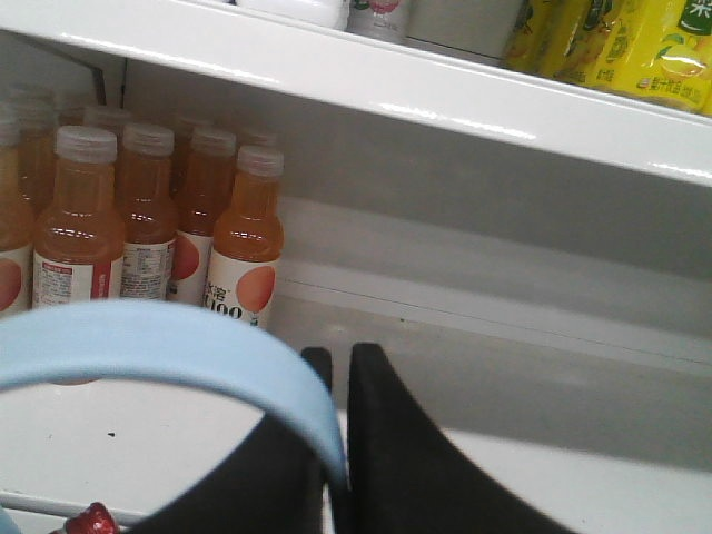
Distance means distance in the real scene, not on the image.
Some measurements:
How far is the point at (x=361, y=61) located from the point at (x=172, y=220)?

Approximately 11.9in.

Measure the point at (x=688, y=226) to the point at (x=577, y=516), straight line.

Approximately 15.4in.

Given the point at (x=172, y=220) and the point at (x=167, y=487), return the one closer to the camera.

The point at (x=167, y=487).

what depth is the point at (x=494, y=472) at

Approximately 18.3in.

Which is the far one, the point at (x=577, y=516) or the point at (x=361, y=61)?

The point at (x=577, y=516).

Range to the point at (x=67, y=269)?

Approximately 16.0in.

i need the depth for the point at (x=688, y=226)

Approximately 25.8in.

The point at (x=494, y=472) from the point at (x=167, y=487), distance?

Approximately 10.4in.

